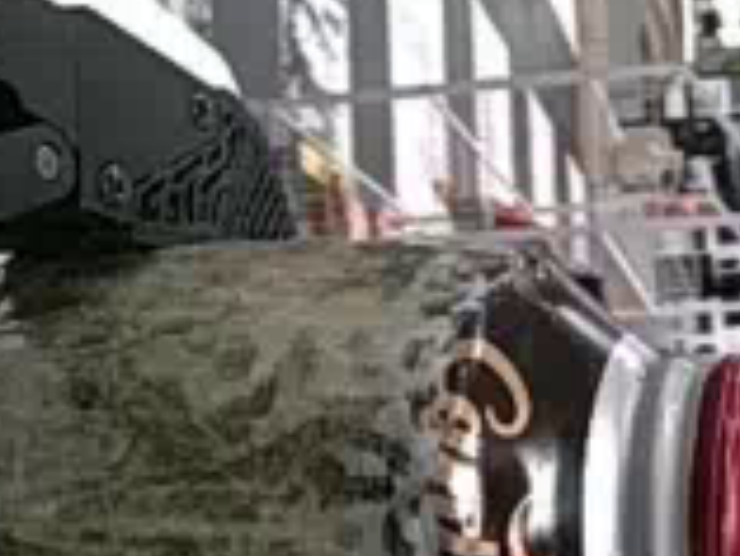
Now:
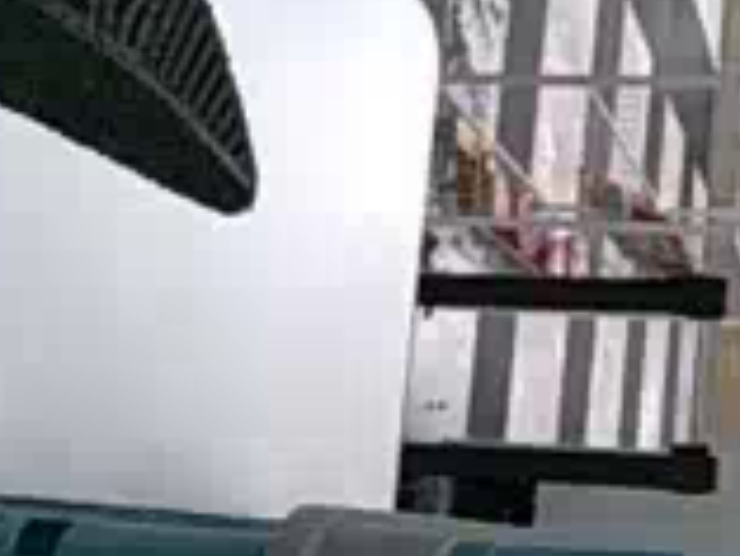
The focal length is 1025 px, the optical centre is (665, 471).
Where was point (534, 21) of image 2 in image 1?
[377, 28]
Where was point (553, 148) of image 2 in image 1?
[414, 159]
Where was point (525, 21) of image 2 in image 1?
[367, 29]
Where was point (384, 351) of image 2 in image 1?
hidden
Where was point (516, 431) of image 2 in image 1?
hidden
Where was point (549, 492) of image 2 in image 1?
hidden
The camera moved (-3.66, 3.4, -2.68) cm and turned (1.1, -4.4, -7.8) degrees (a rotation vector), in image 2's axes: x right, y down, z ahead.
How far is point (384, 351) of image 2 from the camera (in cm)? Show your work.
Same point in image 1: hidden, so can't triangulate
Depth ≈ 72.5 cm
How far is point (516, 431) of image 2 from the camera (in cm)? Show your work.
Same point in image 1: hidden, so can't triangulate
Depth ≈ 350.6 cm
